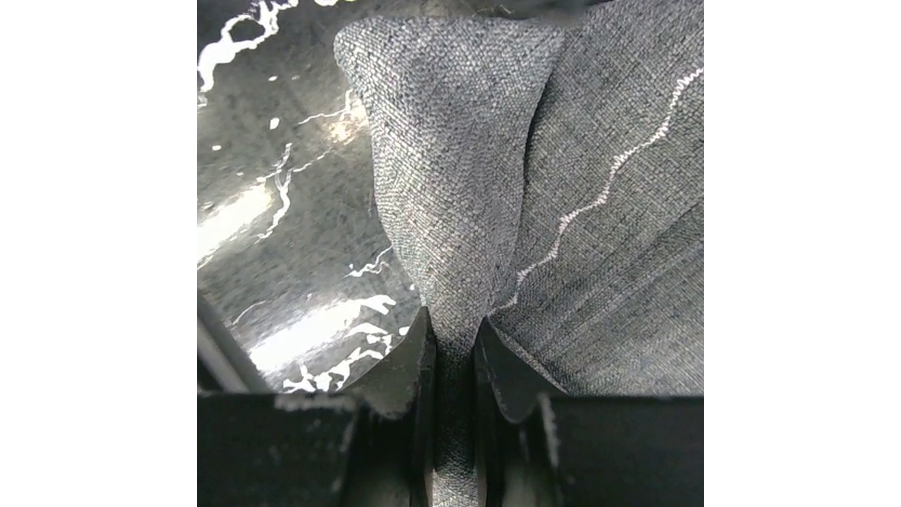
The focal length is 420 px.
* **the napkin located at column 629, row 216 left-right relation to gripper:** Right
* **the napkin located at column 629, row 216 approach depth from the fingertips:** 0.4 in
